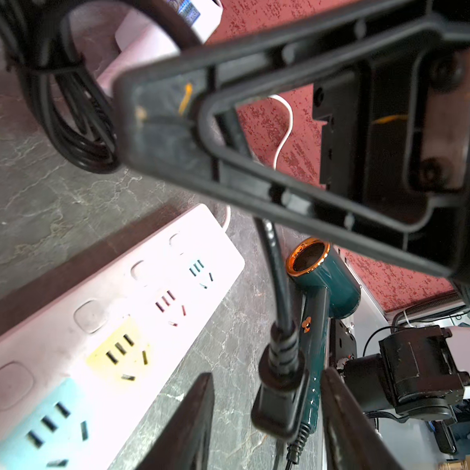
<question>Of two statements, 'the dark green blow dryer is left of the centre' and 'the dark green blow dryer is right of the centre', which is false, the first or the second?</question>
<answer>The first</answer>
<question>Suppose someone mistakenly exchanged the positions of the white power strip and the dark green blow dryer. Would the dark green blow dryer end up on the right or left of the white power strip from this camera's view?</question>
<answer>Left</answer>
<question>Gripper's leading side when heading for the white power strip, camera view: left or right?</question>
<answer>Left</answer>
